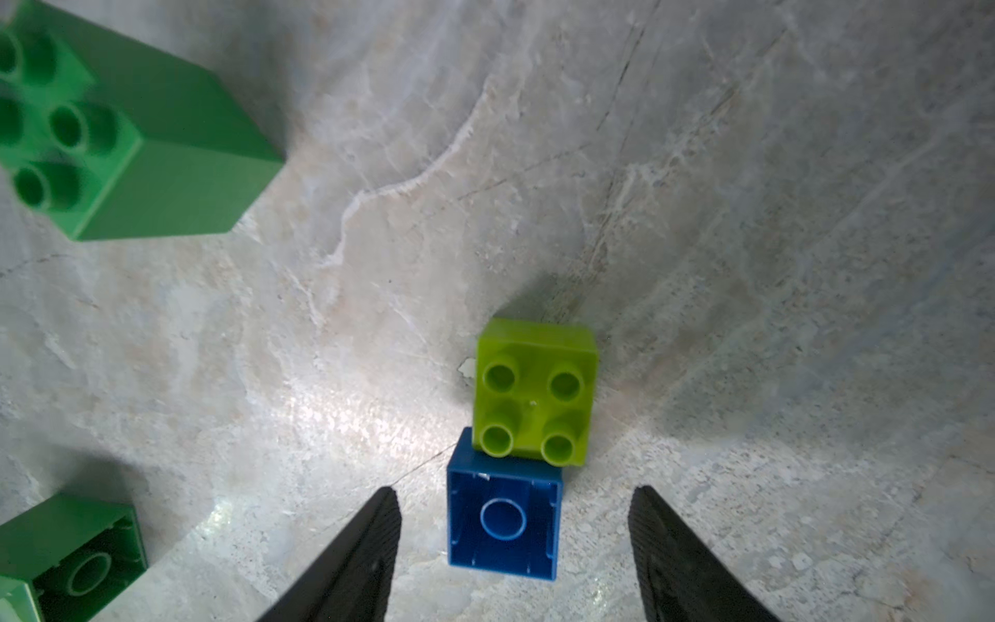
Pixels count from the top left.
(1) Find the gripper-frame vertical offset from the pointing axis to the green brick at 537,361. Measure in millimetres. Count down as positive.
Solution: -36
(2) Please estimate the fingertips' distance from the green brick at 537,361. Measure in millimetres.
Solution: 39
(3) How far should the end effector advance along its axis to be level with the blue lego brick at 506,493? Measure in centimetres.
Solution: 0.5
